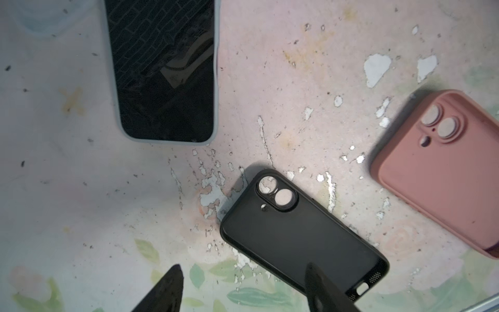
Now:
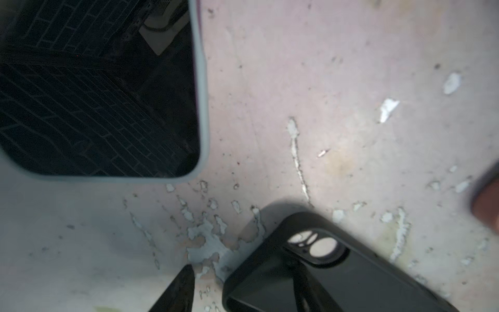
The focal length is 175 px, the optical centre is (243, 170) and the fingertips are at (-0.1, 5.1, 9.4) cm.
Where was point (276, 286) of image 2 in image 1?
[252, 220]
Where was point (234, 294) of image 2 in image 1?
[227, 223]
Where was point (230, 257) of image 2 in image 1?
[226, 202]
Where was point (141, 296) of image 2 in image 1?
[167, 231]
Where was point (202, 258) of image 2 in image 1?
[208, 202]
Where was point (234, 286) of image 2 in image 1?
[227, 216]
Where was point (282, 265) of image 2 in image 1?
[256, 205]
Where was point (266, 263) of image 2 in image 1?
[246, 199]
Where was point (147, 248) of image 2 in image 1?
[176, 193]
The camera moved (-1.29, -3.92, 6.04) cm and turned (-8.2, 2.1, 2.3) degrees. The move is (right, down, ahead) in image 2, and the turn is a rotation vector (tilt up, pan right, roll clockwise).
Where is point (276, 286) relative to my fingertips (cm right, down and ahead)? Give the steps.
Match in image 1: (252, 220)
Lens distortion: small
With the camera's turn undone = (252, 220) rotated by (8.2, -2.1, -2.3) degrees = (247, 193)
Parallax in y = 193 - 286 = -93 px
Pixels from centre = 193 - 170 = 23 px
Depth = (focal length × move down - pixels from centre × move ahead) / parallax = (175 × (-3.92) - 23 × 6.04) / (-93) = (-686 - 138.92) / (-93) = -824.92 / (-93) = 8.9 cm
Right of the camera ≈ 1.7 cm
Down from the camera ≈ 5.5 cm
Offset = (right, down, depth) - fingertips = (1.7, 5.5, 8.9) - (-0.1, 5.1, 9.4) = (1.8, 0.4, -0.5) cm
Would the fingertips close on that exact spot? yes
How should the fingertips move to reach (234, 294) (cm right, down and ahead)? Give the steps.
Match in image 1: (227, 223)
Lens distortion: small
With the camera's turn undone = (227, 223) rotated by (8.2, -2.1, -2.3) degrees = (223, 197)
Parallax in y = 197 - 294 = -97 px
Pixels from centre = 197 - 170 = 27 px
Depth = (focal length × move down - pixels from centre × move ahead) / parallax = (175 × (-3.92) - 27 × 6.04) / (-97) = (-686 - 163.08) / (-97) = -849.08 / (-97) = 8.8 cm
Right of the camera ≈ -0.4 cm
Down from the camera ≈ 5.8 cm
Offset = (right, down, depth) - fingertips = (-0.4, 5.8, 8.8) - (-0.1, 5.1, 9.4) = (-0.3, 0.7, -0.6) cm
Would the fingertips close on that exact spot? yes
